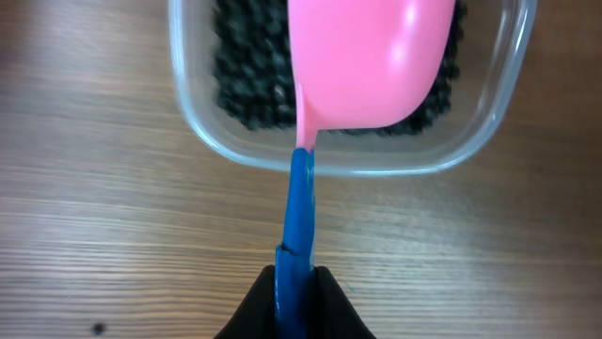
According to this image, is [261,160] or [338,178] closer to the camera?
[261,160]

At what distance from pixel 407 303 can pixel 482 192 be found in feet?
0.412

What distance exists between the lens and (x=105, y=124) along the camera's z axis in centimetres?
21.3

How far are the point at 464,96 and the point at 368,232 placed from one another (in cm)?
12.9

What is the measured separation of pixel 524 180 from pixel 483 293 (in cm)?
11.9

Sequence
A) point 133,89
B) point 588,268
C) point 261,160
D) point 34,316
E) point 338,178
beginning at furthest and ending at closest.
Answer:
point 588,268 > point 34,316 > point 338,178 > point 133,89 > point 261,160

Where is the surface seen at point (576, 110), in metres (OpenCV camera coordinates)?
(0.214, -0.045, 0.232)

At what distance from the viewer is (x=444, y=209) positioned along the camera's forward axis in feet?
0.840

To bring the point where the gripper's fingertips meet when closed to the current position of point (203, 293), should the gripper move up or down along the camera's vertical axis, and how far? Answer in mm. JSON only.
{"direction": "down", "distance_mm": 76}

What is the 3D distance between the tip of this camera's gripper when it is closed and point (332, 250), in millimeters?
174

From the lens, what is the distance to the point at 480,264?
10.99 inches

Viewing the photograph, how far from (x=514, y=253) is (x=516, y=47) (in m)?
0.182

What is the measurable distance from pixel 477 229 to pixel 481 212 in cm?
1.7

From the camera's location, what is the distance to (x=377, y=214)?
25.3 cm

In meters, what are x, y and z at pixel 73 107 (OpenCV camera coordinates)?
(-0.154, -0.042, 0.207)

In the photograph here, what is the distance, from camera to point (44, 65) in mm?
197

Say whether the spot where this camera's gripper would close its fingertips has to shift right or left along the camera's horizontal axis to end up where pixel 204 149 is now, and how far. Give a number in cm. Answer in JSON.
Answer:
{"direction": "left", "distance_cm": 6.8}

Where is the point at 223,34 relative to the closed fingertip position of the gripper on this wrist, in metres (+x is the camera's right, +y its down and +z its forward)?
(-0.037, -0.102, 0.056)

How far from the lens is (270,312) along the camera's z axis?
69mm

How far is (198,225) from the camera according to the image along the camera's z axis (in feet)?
0.806

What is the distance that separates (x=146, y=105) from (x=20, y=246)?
0.160 meters

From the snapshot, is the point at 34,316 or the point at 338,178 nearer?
the point at 338,178

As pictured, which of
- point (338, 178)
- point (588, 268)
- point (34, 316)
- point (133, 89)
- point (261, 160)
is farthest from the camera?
point (588, 268)

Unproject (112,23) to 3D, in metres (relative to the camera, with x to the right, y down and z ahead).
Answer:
(-0.117, -0.092, 0.191)

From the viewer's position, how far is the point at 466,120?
0.228m

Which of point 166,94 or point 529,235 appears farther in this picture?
point 529,235

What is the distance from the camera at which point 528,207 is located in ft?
0.855
